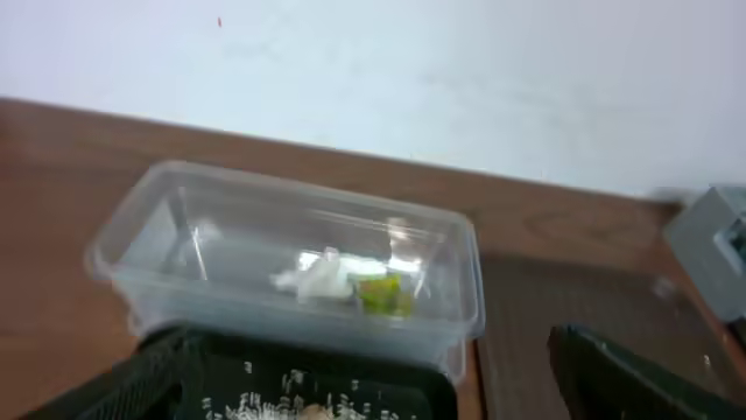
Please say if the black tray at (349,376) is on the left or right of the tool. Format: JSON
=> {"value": "left"}
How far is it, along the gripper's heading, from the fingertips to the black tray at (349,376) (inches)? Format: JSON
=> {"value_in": 6.9}
